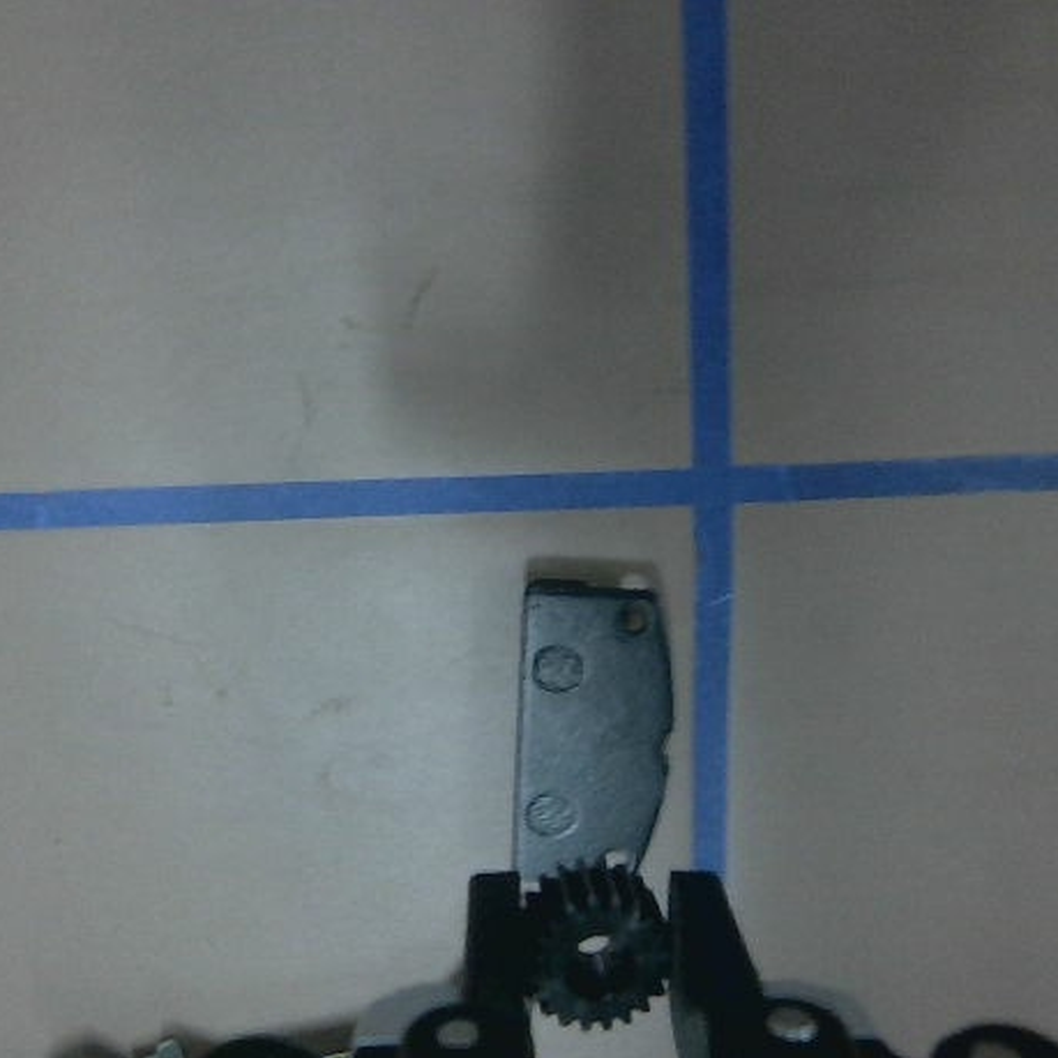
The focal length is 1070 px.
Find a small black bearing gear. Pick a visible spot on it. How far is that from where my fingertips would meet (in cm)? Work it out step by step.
Where the fingertips would meet: pixel (593, 938), depth ≈ 16.0 cm
Small black bearing gear: pixel (600, 930), depth ≈ 15.6 cm
Ahead = object depth − fingertip depth = 15.6 − 16.0 = -0.4 cm
Right of the fingertips ≈ 0.1 cm
Down from the fingertips ≈ -0.3 cm
Total distance = √(ahead² + right² + down²) = √((-0.4)² + 0.1² + (-0.3)²) = 0.5 cm
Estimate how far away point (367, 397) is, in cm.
26.2
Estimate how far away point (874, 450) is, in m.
0.270
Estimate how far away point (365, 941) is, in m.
0.318
